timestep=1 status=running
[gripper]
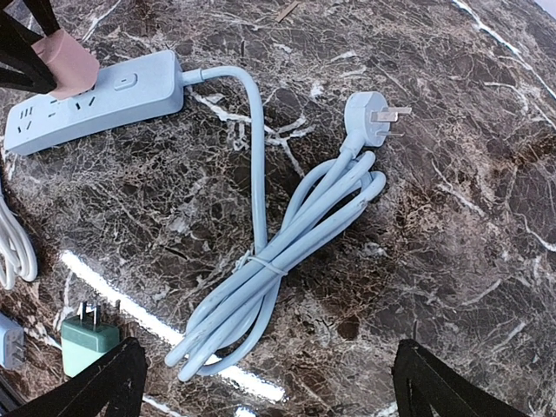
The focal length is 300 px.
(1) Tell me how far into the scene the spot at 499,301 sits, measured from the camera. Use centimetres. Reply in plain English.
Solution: The spot at 499,301 sits about 17.9 cm away.
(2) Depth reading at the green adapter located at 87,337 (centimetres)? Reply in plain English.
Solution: 16.2 cm, roughly.
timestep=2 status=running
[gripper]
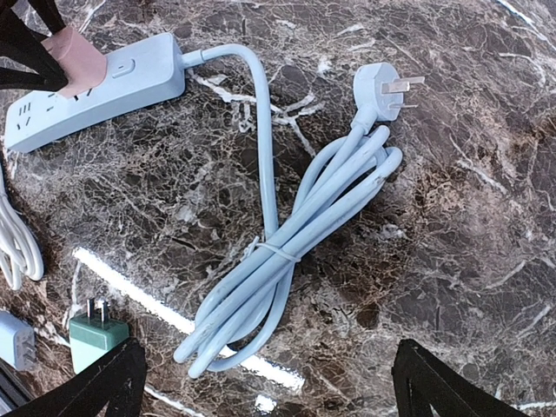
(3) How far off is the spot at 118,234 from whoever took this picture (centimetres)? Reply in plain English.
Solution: 19.1 cm, roughly.
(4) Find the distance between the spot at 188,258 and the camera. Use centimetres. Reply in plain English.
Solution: Approximately 18.5 cm.
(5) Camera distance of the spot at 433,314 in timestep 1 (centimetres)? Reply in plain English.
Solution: That's 18.1 cm.
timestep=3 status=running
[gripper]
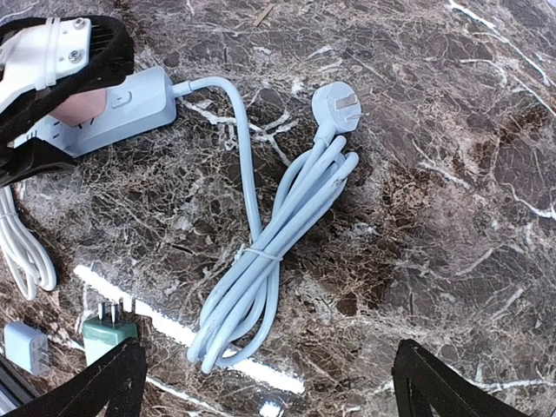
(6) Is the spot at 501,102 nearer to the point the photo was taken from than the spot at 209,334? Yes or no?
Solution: No
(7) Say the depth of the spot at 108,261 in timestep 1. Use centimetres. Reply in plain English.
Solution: Around 19.5 cm.
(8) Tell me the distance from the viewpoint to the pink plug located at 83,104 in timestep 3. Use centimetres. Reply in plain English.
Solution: That's 18.6 cm.
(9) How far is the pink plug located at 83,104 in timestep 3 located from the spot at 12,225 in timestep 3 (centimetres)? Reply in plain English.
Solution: Looks like 13.9 cm.
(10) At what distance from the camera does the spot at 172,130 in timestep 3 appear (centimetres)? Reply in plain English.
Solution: 22.5 cm.
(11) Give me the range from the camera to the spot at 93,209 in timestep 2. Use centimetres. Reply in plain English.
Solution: About 19.5 cm from the camera.
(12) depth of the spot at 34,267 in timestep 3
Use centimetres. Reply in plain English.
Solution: The spot at 34,267 in timestep 3 sits about 19.8 cm away.
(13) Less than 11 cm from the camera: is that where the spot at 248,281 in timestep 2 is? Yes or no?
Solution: No
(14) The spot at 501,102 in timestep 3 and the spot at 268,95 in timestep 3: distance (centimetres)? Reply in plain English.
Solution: Estimated: 21.7 cm.
